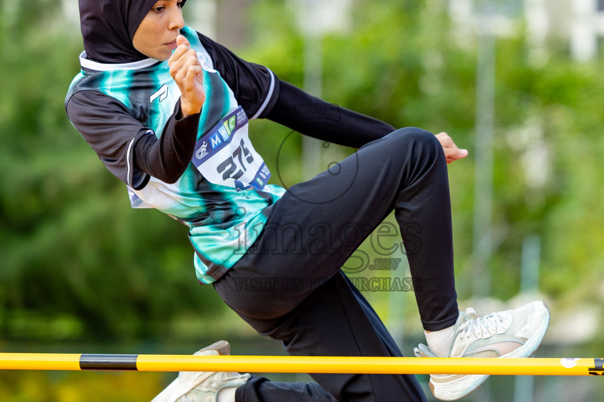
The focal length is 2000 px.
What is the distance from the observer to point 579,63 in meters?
26.4

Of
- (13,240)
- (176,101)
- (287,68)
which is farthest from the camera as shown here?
(287,68)

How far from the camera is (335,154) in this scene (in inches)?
501

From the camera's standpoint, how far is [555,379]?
58.8ft

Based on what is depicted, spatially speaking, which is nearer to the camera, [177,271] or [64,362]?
[64,362]

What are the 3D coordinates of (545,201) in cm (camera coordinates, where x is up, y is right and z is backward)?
(0, 286, -2350)

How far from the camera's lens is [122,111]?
472 centimetres

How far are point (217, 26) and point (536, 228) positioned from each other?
14.1ft

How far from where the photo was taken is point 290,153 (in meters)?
20.0

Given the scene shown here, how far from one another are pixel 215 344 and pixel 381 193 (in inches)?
40.6

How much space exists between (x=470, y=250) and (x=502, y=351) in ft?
50.7

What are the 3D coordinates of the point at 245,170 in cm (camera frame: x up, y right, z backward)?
(8, -14, -503)

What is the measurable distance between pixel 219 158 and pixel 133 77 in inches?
11.4

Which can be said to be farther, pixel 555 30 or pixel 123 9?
pixel 555 30

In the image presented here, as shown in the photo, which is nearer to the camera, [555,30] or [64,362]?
[64,362]

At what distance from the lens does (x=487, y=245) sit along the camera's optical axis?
2034 cm

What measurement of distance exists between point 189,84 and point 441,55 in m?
20.6

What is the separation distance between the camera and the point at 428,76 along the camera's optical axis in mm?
24355

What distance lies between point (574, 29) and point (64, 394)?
16818 mm

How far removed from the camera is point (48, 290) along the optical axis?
18392mm

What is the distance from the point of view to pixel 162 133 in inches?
170

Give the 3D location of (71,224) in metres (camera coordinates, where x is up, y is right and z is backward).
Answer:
(-0.20, -1.98, -17.28)

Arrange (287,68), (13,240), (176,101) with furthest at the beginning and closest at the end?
1. (287,68)
2. (13,240)
3. (176,101)
